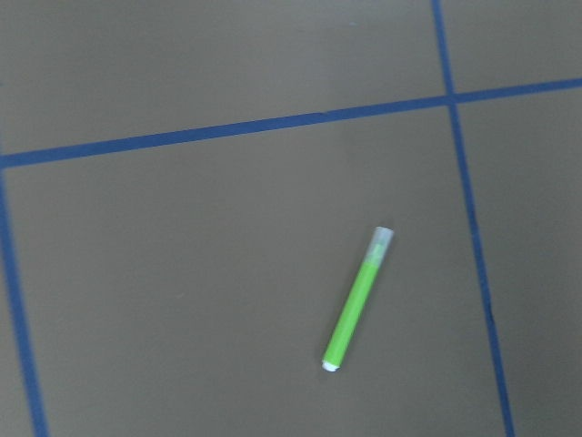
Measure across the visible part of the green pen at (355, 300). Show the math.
Actual size ≈ 14.2 cm
Opposite edges: (328, 371), (385, 228)
Size in pixels = sqrt((385 - 328)^2 + (371 - 228)^2) = 154 px
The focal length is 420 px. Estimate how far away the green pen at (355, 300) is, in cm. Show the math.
Distance = focal length * actual size / size in pixels = 420 * 14.2 / 154 = 38.7 cm
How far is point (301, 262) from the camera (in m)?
0.384
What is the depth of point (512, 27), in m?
0.448
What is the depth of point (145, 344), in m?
0.352
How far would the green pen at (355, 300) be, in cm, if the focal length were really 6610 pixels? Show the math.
Distance = focal length * actual size / size in pixels = 6610 * 14.2 / 154 = 609.5 cm
